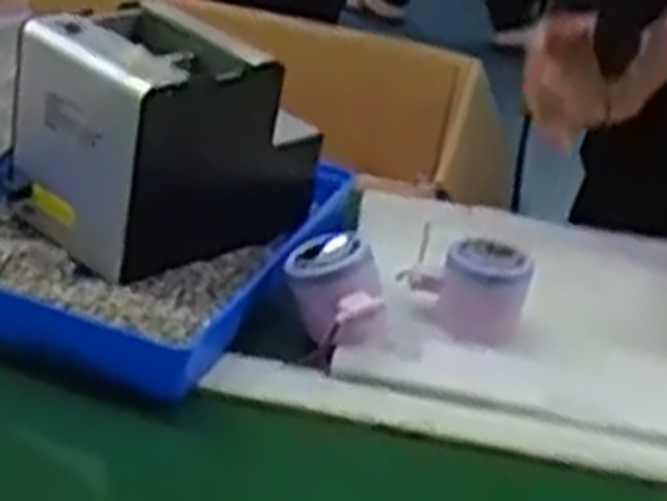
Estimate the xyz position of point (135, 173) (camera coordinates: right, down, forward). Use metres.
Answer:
(-0.122, -0.048, 0.815)

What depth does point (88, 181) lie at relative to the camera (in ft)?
2.77

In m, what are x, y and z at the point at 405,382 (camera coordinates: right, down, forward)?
(0.044, 0.081, 0.815)

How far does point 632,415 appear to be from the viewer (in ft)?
2.67

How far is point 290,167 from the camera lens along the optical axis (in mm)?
913

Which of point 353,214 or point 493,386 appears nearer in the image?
point 493,386

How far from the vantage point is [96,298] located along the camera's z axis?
83.2 centimetres

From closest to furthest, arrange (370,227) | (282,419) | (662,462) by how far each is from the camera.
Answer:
(282,419) < (662,462) < (370,227)

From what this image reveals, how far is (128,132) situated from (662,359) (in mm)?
369

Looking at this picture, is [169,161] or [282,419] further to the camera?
[169,161]

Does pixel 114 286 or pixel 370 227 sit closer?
pixel 114 286

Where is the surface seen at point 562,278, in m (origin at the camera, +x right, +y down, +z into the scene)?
(0.157, 0.020, 0.925)

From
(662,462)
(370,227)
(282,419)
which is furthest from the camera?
(370,227)

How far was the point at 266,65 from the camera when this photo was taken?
864 mm

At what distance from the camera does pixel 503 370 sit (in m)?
0.83

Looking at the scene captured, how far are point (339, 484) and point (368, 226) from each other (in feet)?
0.98

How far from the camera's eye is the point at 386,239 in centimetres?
95.4

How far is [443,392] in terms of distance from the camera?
81.7 cm

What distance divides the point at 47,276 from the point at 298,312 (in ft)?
0.54

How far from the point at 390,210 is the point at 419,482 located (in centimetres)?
30.9

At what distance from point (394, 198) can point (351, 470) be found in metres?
0.34

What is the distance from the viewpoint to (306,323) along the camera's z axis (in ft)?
2.78

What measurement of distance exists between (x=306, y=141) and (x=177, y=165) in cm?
11.9
